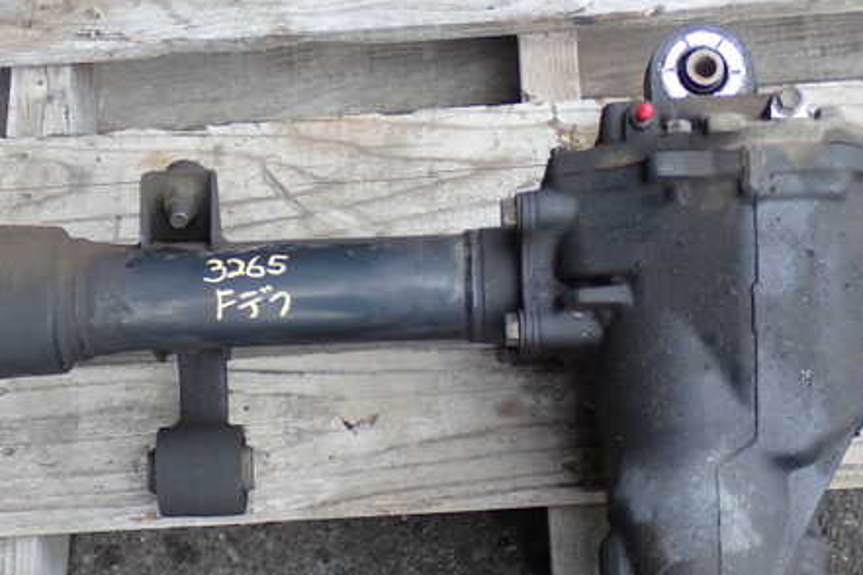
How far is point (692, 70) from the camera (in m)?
1.09
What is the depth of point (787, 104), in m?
1.07
